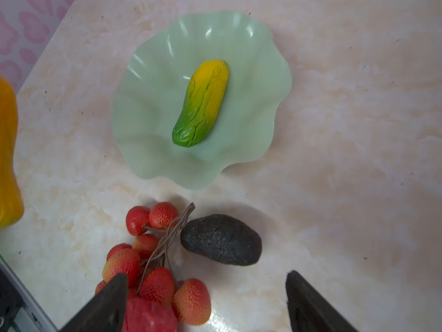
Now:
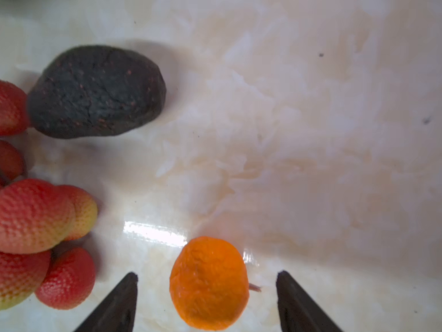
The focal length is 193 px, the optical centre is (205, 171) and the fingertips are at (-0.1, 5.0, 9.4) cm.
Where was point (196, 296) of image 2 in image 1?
out of view
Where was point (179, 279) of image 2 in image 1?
out of view
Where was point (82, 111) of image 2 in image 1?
[217, 255]
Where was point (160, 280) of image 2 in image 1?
out of view
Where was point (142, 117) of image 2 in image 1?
[245, 265]
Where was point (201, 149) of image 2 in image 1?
[271, 286]
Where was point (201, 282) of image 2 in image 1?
out of view
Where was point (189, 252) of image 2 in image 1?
out of view
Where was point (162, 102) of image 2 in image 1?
[258, 259]
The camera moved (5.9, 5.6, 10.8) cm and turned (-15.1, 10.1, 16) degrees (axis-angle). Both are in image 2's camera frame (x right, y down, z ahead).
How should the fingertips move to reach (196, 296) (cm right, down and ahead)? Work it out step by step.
Same point in image 1: out of view, so can't triangulate
Depth by eye ≈ 10.5 cm
Right of the camera ≈ -0.5 cm
Down from the camera ≈ 6.3 cm
From the fingertips = (right, down, depth) - fingertips = (-0.5, 6.3, 10.5) - (-0.1, 5.0, 9.4) = (-0.4, 1.3, 1.1) cm
Is that point where the fingertips would close? maybe
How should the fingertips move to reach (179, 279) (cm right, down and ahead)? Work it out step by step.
Same point in image 1: out of view, so can't triangulate
Depth by eye ≈ 11.4 cm
Right of the camera ≈ -1.5 cm
Down from the camera ≈ 6.0 cm
From the fingertips = (right, down, depth) - fingertips = (-1.5, 6.0, 11.4) - (-0.1, 5.0, 9.4) = (-1.4, 1.0, 2.0) cm
Is that point where the fingertips would close? maybe
